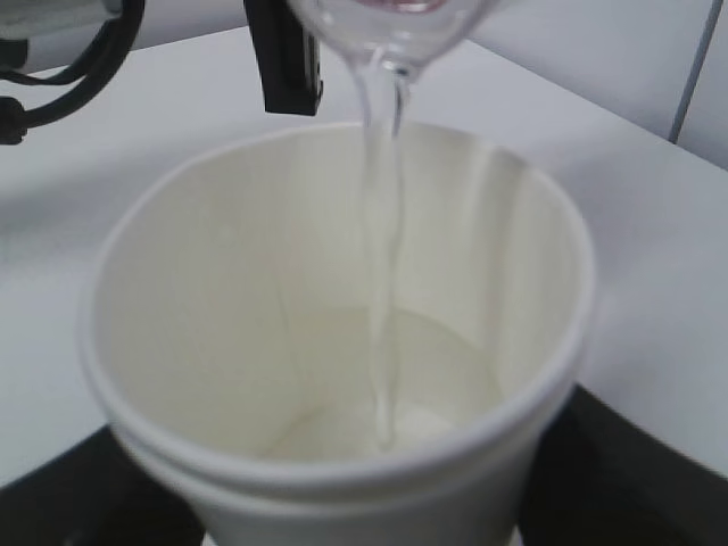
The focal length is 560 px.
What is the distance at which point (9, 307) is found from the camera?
12.55 inches

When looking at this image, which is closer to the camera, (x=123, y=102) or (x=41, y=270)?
(x=41, y=270)

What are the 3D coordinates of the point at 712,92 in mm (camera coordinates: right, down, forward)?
(227, -105, 369)

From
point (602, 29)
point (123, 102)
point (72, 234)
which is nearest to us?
point (72, 234)

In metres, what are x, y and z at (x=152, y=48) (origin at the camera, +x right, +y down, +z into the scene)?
(-0.247, -0.237, 0.652)

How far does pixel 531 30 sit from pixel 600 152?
0.167 metres

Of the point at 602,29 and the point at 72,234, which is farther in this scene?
the point at 602,29

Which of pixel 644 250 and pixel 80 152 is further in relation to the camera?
pixel 80 152

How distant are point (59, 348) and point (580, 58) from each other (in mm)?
427

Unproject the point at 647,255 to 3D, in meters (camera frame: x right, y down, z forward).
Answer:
(0.154, 0.002, 0.308)

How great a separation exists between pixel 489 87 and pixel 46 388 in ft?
1.319

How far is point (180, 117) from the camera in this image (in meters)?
0.497

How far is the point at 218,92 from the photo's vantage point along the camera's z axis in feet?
1.747

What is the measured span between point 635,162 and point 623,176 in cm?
2.2

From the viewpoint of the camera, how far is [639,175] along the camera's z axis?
0.367 meters

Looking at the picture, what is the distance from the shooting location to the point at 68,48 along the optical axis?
64.1cm

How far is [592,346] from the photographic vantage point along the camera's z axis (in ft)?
0.862

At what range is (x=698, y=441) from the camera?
222mm

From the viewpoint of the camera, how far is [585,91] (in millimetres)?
466

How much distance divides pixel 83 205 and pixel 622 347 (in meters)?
0.355

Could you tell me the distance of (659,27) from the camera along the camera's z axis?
387 mm

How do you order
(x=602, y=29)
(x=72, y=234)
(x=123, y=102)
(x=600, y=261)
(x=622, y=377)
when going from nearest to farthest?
(x=622, y=377), (x=600, y=261), (x=72, y=234), (x=602, y=29), (x=123, y=102)

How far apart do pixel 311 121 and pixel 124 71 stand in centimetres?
25.8
